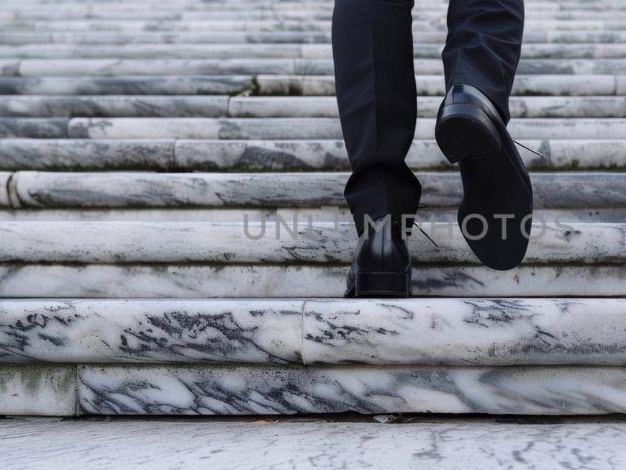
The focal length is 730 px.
how long is the black dress shoe at column 487, row 177
Answer in cm. Answer: 27.0
Would the black dress shoe at column 487, row 177 go between two walls 16 cm apart? Answer yes or no. Answer: Yes
